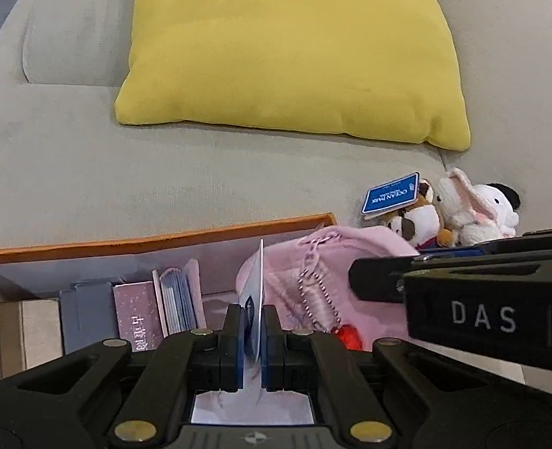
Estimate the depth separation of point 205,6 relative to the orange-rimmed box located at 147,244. From the camera, point 205,6 is more distant than the orange-rimmed box located at 147,244 by 0.156 m.
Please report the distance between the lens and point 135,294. Seen from the camera, point 135,294 lies at a depth of 0.206 m.
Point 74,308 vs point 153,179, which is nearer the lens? Measured from the camera, the closer of point 74,308 and point 153,179 is point 74,308.
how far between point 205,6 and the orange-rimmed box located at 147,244 Measured in 3D, the distance from point 205,6 to the orange-rimmed box located at 147,244 is 0.279 m.
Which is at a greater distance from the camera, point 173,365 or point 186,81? Checking point 173,365 against point 186,81, the farther from the camera turns out to be point 186,81.
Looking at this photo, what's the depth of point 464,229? Seen from the camera, point 464,229 lies at a depth of 0.351 m.
